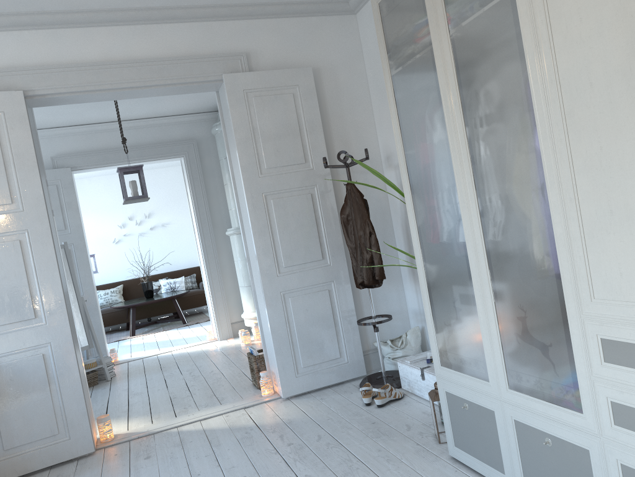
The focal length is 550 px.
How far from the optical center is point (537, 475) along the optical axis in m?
2.02

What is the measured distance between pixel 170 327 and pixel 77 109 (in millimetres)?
4218

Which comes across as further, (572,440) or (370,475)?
(370,475)

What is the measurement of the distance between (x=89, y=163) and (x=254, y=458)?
4600 mm

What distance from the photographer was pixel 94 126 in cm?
638

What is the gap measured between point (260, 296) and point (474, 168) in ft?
6.80

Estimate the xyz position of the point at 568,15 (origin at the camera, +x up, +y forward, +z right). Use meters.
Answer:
(0.64, 1.52, 0.69)

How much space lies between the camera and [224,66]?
389cm

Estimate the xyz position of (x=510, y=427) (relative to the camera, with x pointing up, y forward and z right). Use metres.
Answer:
(-0.69, 2.11, 0.74)

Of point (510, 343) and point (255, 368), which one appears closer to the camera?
point (510, 343)

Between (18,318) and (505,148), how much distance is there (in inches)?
138

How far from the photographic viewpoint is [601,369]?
5.36ft

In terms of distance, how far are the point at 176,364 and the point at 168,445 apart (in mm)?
2486

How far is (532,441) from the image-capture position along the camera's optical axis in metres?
2.01

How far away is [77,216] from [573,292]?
583 centimetres

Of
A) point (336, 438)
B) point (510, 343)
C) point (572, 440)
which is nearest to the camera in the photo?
point (572, 440)

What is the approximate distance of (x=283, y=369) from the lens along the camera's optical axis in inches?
155

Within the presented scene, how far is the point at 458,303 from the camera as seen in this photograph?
15.3ft

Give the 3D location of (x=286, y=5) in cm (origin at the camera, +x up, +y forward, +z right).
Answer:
(176, 399, -23)

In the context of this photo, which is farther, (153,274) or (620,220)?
(153,274)

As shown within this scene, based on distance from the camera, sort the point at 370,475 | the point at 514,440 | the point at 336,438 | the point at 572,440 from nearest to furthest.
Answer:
the point at 572,440
the point at 514,440
the point at 370,475
the point at 336,438

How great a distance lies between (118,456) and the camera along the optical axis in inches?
135

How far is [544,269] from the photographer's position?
3667mm
